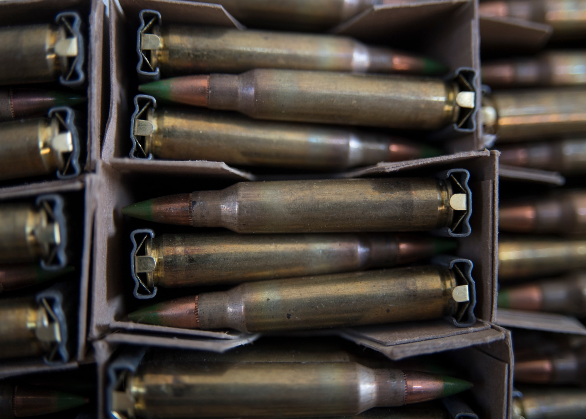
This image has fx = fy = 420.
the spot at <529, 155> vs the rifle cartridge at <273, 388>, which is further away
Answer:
The spot at <529, 155>
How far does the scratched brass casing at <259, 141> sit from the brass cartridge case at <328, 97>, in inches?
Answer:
0.6 in
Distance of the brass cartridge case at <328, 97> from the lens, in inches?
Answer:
2.9 in
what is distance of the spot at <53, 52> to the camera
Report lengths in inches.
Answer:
2.6 in
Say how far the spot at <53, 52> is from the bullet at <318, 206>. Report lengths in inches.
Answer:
1.9 in
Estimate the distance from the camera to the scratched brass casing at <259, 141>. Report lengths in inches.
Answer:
3.0 in
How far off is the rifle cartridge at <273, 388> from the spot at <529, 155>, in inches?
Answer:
2.8 in
